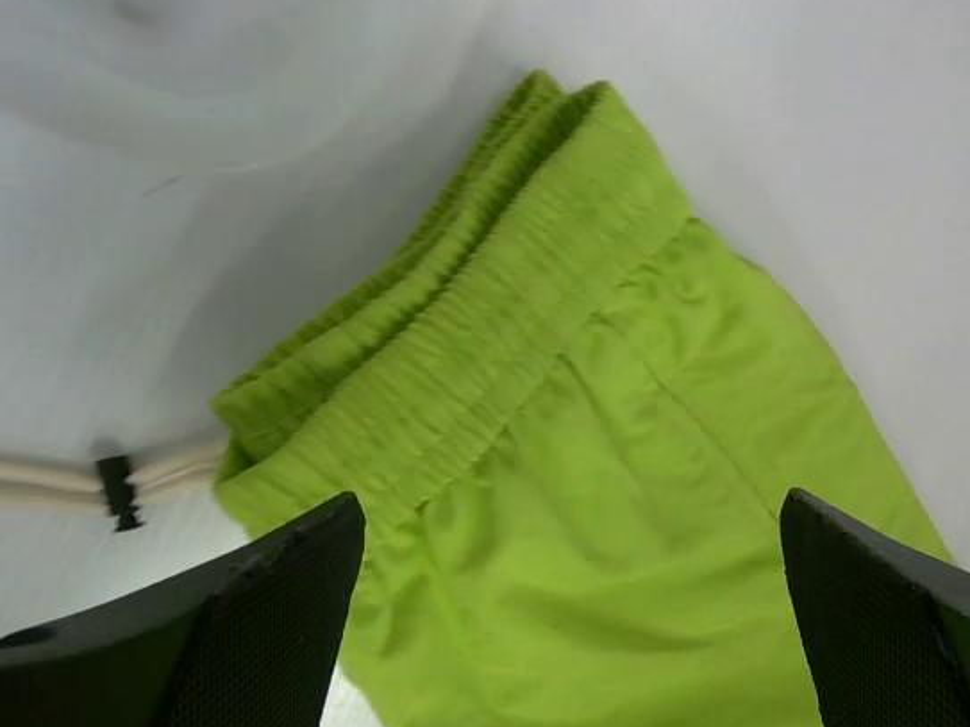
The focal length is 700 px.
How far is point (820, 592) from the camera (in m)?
0.126
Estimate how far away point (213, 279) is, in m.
0.224
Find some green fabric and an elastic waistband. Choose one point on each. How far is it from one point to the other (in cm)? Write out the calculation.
Green fabric: pixel (568, 404), depth ≈ 26.9 cm
Elastic waistband: pixel (395, 386), depth ≈ 22.6 cm
Offset across the image ≈ 5.6 cm
Depth offset = 26.9 - 22.6 = 4.3 cm
Straight-line distance = √(offset across the image² + depth offset²) = √(5.6² + 4.3²) = 7.1 cm
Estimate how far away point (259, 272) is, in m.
0.230
